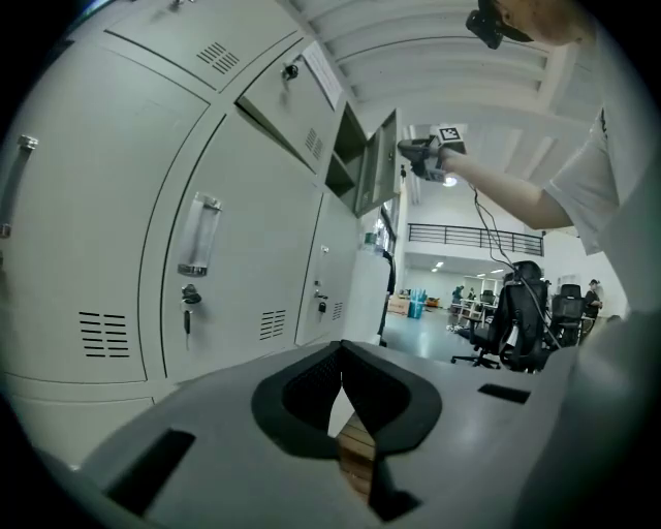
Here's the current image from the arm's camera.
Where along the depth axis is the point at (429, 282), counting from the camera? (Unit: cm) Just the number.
556.5
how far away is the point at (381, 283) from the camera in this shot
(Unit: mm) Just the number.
924
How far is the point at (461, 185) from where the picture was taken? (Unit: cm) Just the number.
490.8
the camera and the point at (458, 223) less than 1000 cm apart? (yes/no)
yes
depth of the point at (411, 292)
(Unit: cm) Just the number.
427.1
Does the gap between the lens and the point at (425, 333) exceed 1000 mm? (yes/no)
yes
